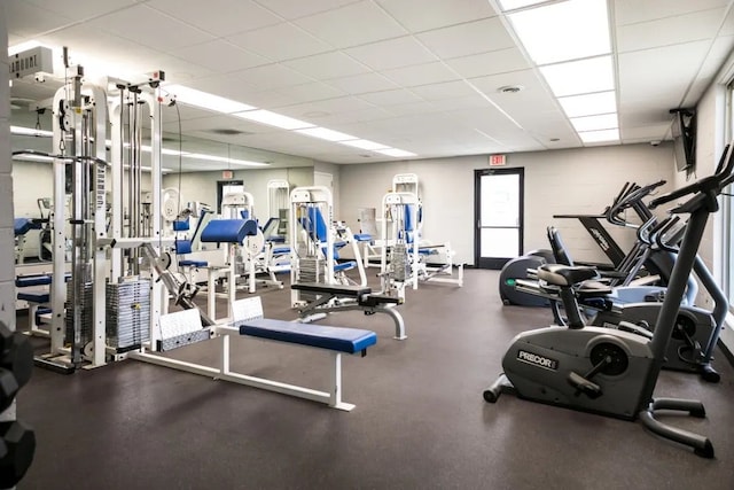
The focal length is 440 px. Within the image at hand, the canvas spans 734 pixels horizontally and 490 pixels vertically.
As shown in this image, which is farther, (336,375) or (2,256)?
(336,375)

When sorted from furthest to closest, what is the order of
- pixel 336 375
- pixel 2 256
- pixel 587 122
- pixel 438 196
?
pixel 438 196 → pixel 587 122 → pixel 336 375 → pixel 2 256

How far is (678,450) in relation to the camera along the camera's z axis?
7.04 feet

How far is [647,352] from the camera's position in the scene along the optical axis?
2.36m

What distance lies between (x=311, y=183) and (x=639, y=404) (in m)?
8.38

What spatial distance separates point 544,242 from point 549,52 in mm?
5956

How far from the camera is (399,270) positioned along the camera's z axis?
6.38m

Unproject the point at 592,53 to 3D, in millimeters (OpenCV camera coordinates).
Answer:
(1902, -1616, 3730)

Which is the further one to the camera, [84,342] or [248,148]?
[248,148]

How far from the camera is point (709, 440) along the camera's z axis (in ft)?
7.07

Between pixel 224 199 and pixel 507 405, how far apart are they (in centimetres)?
551

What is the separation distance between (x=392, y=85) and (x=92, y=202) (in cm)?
298

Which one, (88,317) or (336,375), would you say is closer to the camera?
(336,375)

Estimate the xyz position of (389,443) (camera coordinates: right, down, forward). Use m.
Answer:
(0.11, 0.99, 2.21)

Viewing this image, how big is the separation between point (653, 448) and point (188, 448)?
2.28m

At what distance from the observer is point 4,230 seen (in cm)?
132

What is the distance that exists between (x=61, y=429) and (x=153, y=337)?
1.24 meters

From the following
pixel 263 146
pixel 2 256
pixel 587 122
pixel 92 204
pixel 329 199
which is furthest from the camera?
pixel 263 146

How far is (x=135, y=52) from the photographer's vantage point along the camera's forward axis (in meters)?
3.72

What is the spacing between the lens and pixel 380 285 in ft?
24.5

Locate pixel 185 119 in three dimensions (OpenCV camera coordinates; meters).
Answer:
(-2.54, -1.75, 6.18)

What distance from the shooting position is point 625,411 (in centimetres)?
245

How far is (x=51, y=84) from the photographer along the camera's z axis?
451 centimetres
